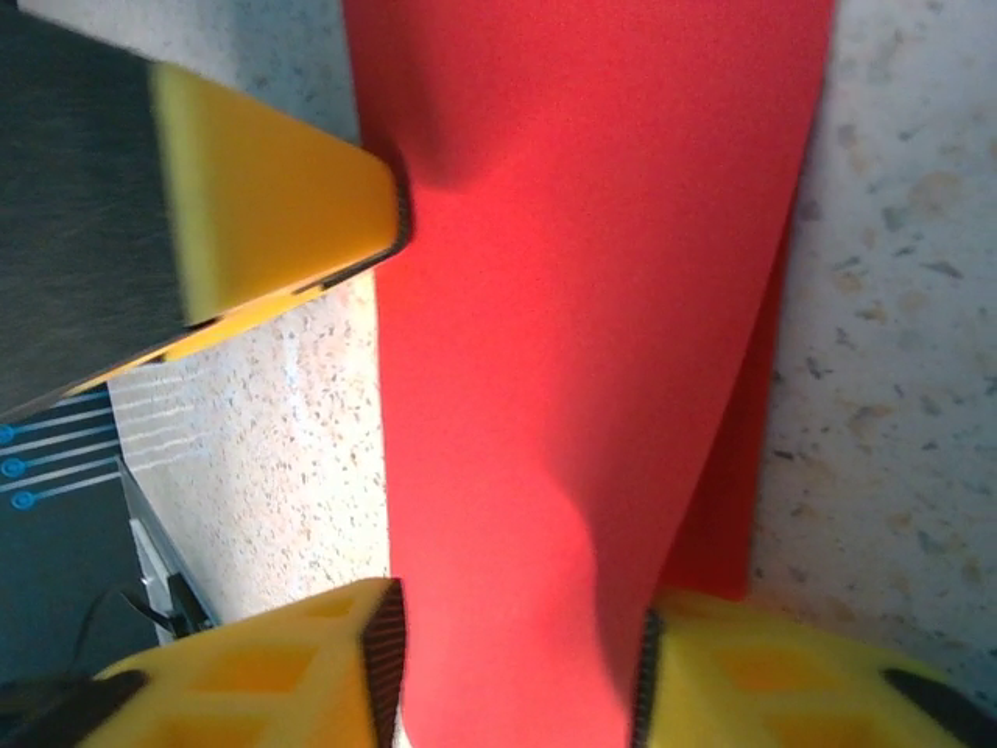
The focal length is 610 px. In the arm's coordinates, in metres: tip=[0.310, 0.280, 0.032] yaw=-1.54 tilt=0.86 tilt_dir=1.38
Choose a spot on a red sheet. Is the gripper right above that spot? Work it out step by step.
Red sheet: at (600, 151)
Where the gripper would land: (595, 557)
Offset right in the picture ≈ 0.000 m
Offset up in the picture ≈ 0.065 m
Picture right, in the arm's axes = (cos(yaw), sin(yaw)) = (cos(-1.54), sin(-1.54)) = (0.031, -1.000)
Picture up, in the arm's axes = (-sin(yaw), cos(yaw)) = (1.000, 0.031)
Move = offset right * picture right + offset up * picture up = 0.000 * (0.031, -1.000) + 0.065 * (1.000, 0.031) = (0.065, 0.002) m
Goal = tip + move = (0.310, 0.280) + (0.065, 0.002) = (0.375, 0.282) m
Length of the move = sqrt(0.065^2 + 0.002^2) = 0.065 m
Lined up (within 0.02 m)? 0.065 >= 0.02, so no
